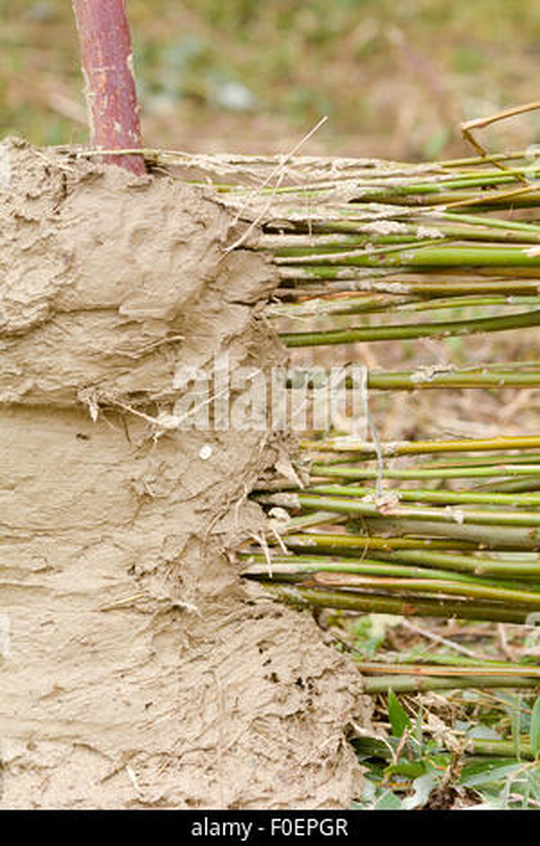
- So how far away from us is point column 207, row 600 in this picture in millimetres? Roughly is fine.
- 1159 mm
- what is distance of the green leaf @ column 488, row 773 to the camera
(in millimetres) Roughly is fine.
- 1144 mm
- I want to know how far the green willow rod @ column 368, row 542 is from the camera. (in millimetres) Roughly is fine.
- 1172 mm
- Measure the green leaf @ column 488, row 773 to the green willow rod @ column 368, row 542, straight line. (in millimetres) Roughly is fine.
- 198 mm
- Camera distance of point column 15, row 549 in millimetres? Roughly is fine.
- 1144 mm
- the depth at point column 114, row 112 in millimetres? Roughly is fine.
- 1138 mm
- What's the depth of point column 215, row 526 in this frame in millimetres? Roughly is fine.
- 1156 mm
